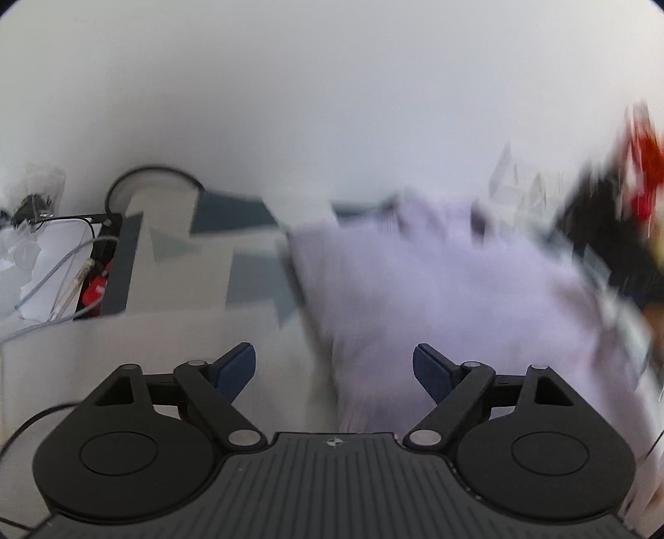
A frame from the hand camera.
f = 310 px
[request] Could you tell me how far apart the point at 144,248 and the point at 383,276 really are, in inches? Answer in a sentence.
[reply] The vector from the point at 144,248 to the point at 383,276 has a length of 9.9 inches.
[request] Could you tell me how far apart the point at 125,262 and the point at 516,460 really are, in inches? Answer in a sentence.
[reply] The vector from the point at 125,262 to the point at 516,460 has a length of 13.5 inches.
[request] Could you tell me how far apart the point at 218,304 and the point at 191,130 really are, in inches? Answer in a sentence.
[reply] The vector from the point at 218,304 to the point at 191,130 has a length of 8.5 inches.
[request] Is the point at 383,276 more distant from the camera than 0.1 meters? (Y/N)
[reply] Y
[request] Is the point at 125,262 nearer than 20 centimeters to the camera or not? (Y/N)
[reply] N
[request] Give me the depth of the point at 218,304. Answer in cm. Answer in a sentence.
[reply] Looking through the camera, the point at 218,304 is about 26.3 centimeters away.
